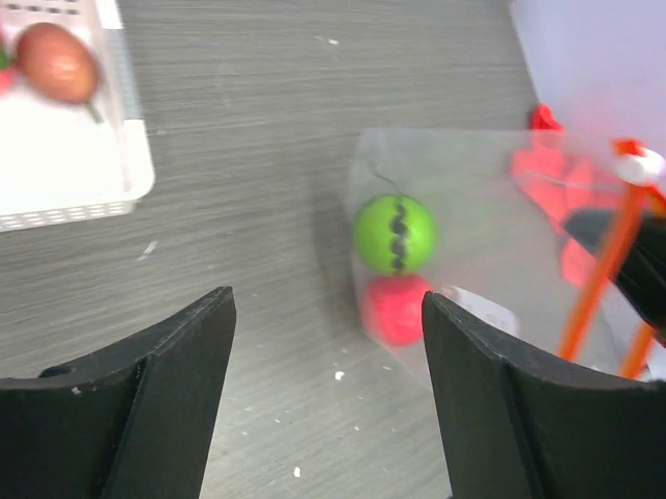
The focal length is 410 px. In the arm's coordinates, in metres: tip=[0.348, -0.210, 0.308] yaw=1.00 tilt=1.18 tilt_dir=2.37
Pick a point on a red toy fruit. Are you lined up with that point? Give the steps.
Red toy fruit: at (393, 298)
Going straight down, the gripper lands at: (198, 332)
Offset right in the image ≈ 0.171 m
Offset up in the image ≈ 0.036 m
Image right, in the arm's axes = (cos(yaw), sin(yaw)) = (cos(1.00), sin(1.00)) = (0.540, 0.841)
Image up, in the arm's axes = (-sin(yaw), cos(yaw)) = (-0.841, 0.540)
Move = offset right × image right + offset up × image up = 0.171 × (0.540, 0.841) + 0.036 × (-0.841, 0.540) = (0.062, 0.163) m
New position = tip + move = (0.348, -0.210) + (0.062, 0.163) = (0.410, -0.047) m
Distance to move = √(0.062² + 0.163²) = 0.174 m
Lined up (within 0.02 m)? 0.174 ≥ 0.02, so no
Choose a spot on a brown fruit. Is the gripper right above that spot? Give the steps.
Brown fruit: at (58, 67)
Going straight down, the gripper lands at: (198, 332)
Offset right in the image ≈ -0.143 m
Offset up in the image ≈ 0.210 m
Image right, in the arm's axes = (cos(yaw), sin(yaw)) = (cos(1.00), sin(1.00)) = (0.540, 0.841)
Image up, in the arm's axes = (-sin(yaw), cos(yaw)) = (-0.841, 0.540)
Move = offset right × image right + offset up × image up = -0.143 × (0.540, 0.841) + 0.210 × (-0.841, 0.540) = (-0.254, -0.007) m
New position = tip + move = (0.348, -0.210) + (-0.254, -0.007) = (0.094, -0.217) m
Distance to move = √((-0.254)² + (-0.007)²) = 0.254 m
Lined up (within 0.02 m)? 0.254 ≥ 0.02, so no
